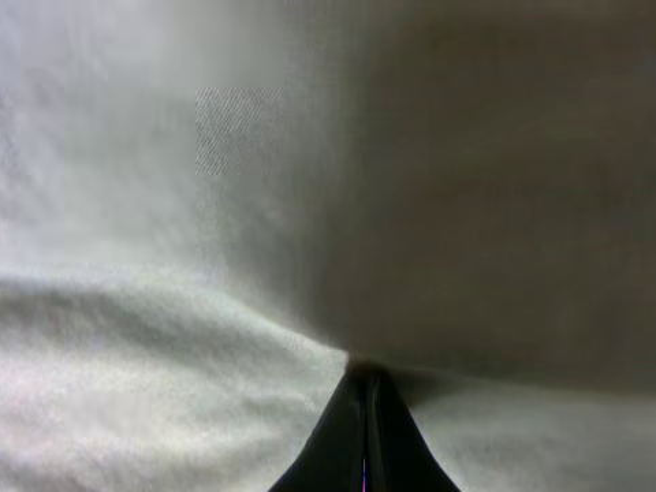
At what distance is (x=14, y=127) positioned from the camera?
3.36 inches

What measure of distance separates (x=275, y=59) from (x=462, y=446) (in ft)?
0.285

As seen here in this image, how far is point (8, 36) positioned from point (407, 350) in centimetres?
9.0

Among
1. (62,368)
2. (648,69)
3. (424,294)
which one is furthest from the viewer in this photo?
(62,368)

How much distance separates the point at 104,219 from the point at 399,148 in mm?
59

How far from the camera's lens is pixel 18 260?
0.325 ft

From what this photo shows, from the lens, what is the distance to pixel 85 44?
0.250 feet

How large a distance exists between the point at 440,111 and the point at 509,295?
0.119 ft

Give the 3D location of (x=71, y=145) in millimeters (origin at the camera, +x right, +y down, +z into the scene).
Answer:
(-47, -18, 85)

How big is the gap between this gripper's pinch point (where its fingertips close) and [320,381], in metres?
0.011

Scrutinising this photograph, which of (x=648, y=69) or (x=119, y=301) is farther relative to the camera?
(x=119, y=301)

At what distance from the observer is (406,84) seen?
0.227 feet

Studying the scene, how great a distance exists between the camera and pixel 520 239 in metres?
0.076

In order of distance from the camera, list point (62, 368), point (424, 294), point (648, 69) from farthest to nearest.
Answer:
point (62, 368) > point (424, 294) > point (648, 69)

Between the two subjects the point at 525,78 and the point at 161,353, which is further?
the point at 161,353

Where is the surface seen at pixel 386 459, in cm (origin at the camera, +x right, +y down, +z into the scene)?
(0.8, 3.0, 6.2)

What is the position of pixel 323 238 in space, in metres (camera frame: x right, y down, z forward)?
(-0.001, -0.001, 0.082)

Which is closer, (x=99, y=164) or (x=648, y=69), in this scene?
(x=648, y=69)

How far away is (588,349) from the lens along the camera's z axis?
3.22 inches

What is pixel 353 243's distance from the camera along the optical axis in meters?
0.082

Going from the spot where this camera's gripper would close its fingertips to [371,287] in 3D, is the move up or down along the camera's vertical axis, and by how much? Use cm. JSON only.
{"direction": "up", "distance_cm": 2.6}

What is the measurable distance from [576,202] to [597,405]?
44mm

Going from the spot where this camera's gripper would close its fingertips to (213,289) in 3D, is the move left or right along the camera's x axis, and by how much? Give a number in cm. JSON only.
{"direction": "left", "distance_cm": 3.1}

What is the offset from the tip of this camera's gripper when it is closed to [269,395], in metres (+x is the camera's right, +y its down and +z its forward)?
(-0.021, 0.000, 0.008)

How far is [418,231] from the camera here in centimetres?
7.9

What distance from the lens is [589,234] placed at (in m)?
0.074

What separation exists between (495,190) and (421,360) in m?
0.038
